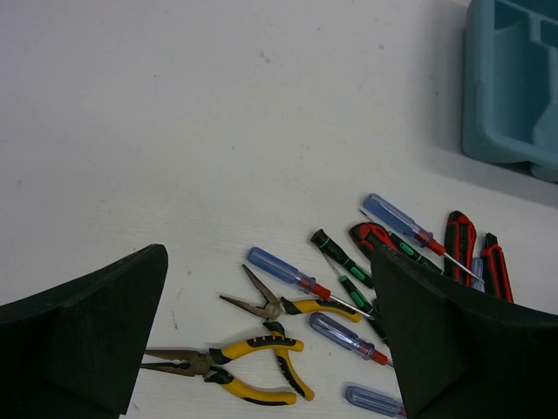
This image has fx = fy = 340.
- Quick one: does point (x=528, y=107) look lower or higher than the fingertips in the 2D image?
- Point (x=528, y=107) is higher in the 2D image.
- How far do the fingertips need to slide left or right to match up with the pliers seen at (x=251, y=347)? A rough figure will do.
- About 24 mm to the left.
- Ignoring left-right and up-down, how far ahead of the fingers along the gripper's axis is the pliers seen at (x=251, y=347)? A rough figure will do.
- Looks like 30 mm.
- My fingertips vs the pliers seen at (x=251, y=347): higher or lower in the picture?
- In the picture, the fingertips appear higher than the pliers seen at (x=251, y=347).
